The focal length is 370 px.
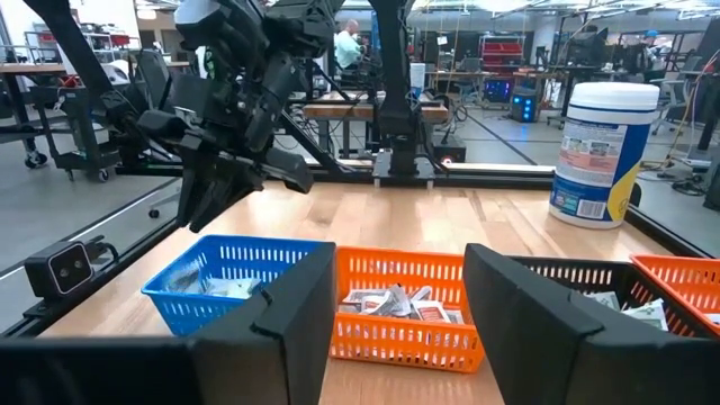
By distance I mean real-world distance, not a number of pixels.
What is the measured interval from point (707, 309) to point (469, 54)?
4285 millimetres

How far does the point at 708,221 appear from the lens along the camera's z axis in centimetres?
198.5

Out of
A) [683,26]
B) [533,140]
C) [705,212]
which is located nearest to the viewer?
[705,212]

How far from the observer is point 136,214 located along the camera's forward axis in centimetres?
60.8

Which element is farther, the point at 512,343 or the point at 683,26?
the point at 683,26

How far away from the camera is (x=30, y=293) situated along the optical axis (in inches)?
15.72

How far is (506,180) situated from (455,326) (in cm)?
51.6

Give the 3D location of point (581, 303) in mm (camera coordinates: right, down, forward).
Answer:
(41, 18, 67)

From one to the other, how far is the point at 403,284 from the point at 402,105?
0.386 metres

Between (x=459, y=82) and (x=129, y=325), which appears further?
(x=459, y=82)

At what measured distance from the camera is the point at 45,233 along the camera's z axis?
2068mm

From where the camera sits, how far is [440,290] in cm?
38.8

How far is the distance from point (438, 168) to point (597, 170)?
30.0cm

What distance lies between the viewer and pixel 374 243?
1.746 ft

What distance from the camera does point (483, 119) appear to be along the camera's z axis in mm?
3884

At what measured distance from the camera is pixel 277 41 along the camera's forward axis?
37.1 centimetres

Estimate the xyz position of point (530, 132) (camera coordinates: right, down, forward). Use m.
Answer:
(1.646, -0.685, 3.488)

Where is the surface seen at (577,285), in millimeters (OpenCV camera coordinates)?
(229, 85, 379)

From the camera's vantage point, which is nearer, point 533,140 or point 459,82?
point 533,140

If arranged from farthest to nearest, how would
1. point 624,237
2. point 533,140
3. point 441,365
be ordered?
point 533,140 > point 624,237 > point 441,365

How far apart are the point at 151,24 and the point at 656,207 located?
15.221ft

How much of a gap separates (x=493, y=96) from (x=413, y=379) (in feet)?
13.738

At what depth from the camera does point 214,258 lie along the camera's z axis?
16.36 inches
